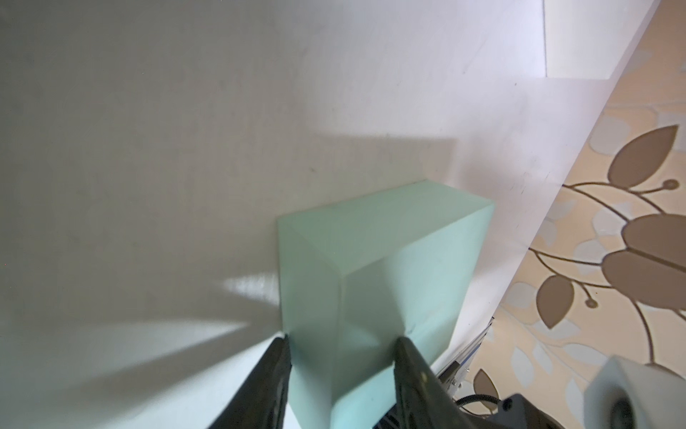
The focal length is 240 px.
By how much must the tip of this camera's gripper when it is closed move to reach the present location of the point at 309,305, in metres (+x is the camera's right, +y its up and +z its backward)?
(-0.010, 0.023, 0.019)

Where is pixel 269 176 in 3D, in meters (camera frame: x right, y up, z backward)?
(-0.022, 0.010, -0.072)

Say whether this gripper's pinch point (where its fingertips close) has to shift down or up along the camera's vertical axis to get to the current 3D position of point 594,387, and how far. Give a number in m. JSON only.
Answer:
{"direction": "down", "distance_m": 0.028}

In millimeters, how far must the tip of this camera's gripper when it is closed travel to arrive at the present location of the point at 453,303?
64

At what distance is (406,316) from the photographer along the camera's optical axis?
91mm

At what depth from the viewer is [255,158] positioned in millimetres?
67

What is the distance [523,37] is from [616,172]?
516 millimetres

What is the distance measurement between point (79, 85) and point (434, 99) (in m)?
0.109

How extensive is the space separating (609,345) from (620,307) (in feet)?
0.244

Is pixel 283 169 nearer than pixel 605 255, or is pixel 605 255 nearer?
pixel 283 169

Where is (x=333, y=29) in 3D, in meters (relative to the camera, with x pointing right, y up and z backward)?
(-0.002, 0.047, -0.066)

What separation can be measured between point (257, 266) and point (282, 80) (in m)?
0.056

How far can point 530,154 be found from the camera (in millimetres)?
238

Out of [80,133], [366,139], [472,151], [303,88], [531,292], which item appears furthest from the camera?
[531,292]

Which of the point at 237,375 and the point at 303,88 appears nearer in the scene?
the point at 303,88

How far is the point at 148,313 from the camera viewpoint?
0.218 ft

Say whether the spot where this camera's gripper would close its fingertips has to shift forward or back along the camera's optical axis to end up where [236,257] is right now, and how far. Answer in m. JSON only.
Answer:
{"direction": "back", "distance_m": 0.018}

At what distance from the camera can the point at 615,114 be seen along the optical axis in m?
0.448

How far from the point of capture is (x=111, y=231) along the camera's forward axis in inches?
2.13

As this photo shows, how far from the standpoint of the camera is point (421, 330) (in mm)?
107

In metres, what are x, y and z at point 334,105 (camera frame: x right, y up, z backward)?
(-0.002, 0.031, -0.075)

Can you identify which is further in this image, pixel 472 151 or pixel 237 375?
pixel 472 151

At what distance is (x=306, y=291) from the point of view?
3.02 inches

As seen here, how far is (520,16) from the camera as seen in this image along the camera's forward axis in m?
0.126

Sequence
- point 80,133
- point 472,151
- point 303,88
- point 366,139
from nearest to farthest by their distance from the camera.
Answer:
point 80,133
point 303,88
point 366,139
point 472,151

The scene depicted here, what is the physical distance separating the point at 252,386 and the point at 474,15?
15.0 centimetres

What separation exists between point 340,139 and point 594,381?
0.525 feet
